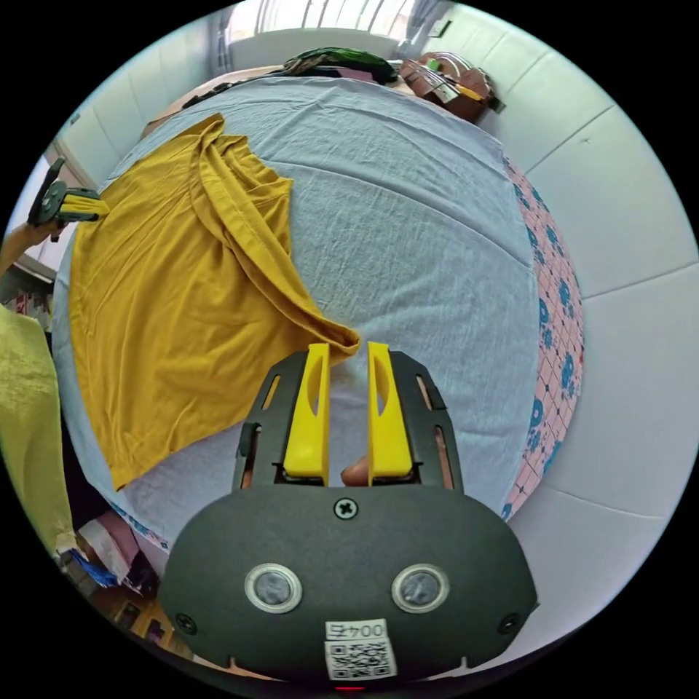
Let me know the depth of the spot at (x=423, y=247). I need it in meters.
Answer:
0.24 meters or so.
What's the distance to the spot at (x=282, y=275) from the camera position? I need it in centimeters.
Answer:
19 centimeters from the camera.
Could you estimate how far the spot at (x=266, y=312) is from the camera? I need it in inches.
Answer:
I'd say 7 inches.
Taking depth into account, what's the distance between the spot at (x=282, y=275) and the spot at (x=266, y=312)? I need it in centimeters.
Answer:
Roughly 4 centimeters.
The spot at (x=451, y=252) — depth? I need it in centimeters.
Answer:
That's 25 centimeters.
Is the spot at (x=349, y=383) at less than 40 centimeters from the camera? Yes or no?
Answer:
Yes.
